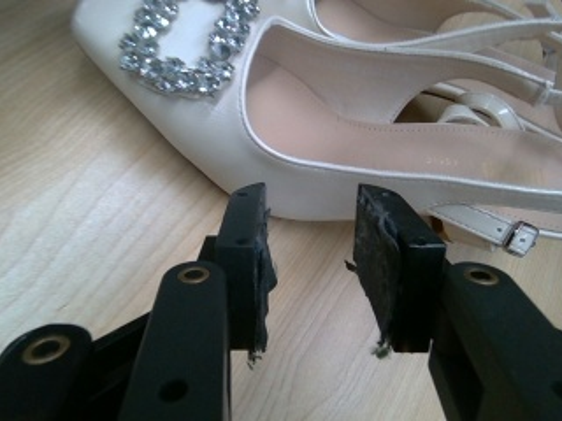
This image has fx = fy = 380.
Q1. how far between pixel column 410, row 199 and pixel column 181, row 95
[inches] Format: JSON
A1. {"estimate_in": 3.5}

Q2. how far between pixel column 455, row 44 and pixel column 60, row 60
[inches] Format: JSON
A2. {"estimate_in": 6.5}

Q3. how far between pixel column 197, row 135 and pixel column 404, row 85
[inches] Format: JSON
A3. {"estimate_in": 3.7}

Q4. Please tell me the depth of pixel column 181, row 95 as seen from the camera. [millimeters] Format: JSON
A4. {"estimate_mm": 138}

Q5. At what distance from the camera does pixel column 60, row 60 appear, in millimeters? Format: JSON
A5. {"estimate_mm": 160}

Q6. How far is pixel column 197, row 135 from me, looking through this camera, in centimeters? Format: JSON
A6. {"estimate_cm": 14.5}

